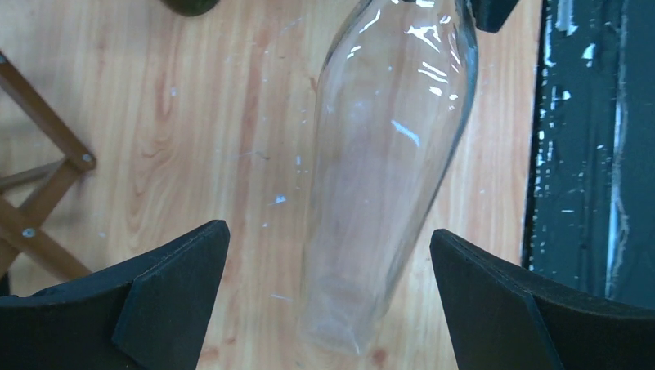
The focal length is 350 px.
Q1. What distance separates the surface at (x=517, y=216) from the surface at (x=216, y=283)? Roughly is fine.
A1. 278 mm

Q2. Please give distance of the surface at (x=464, y=264) from the surface at (x=70, y=363). Roughly is fine.
A2. 103 mm

Q3. Which has the larger depth value, the surface at (x=464, y=264) or the surface at (x=184, y=179)?
A3. The surface at (x=184, y=179)

Q4. How far apart are the surface at (x=303, y=149) and the surface at (x=184, y=179) in real space, point to point? Roughly is fine.
A4. 125 mm

